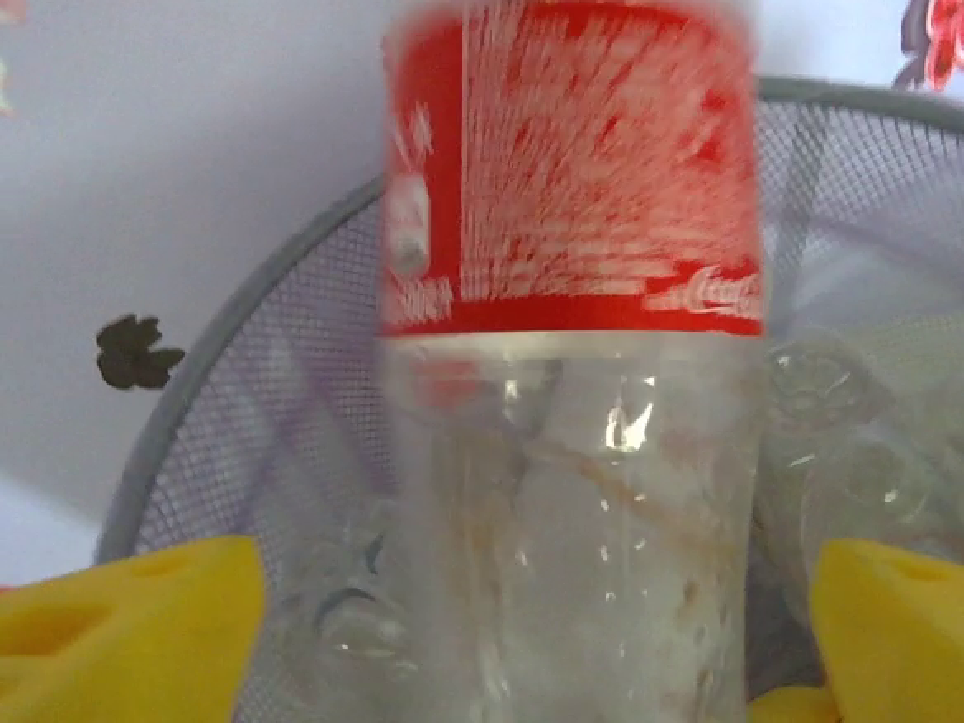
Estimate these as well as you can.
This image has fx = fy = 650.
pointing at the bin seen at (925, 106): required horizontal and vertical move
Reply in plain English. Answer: Shift 0.112 meters to the right and 0.037 meters up.
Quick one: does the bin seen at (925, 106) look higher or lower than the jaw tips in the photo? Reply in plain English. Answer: The bin seen at (925, 106) is higher in the photo.
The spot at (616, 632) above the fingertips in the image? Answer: No.
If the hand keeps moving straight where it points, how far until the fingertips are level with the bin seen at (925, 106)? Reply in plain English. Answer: Approximately 0.128 meters.
